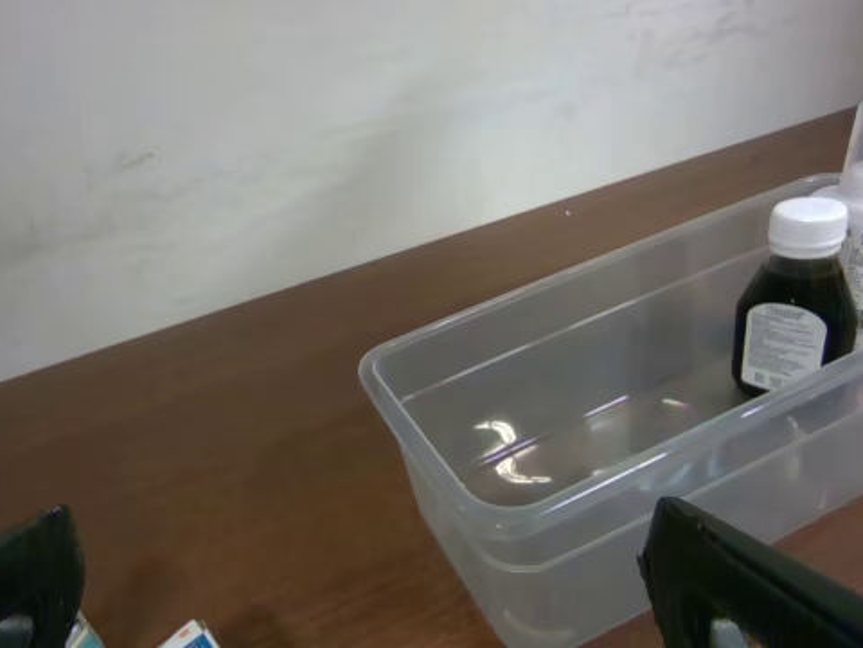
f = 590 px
1. do i go right to grab the white cap at (808, 218)?
Yes
2. How deep is the white cap at (808, 218) relative to the fingertips, in the gripper's pointing direction? (in meters) Use a full sentence.
The fingertips would draw even with the white cap at (808, 218) after a forward move of 0.202 metres.
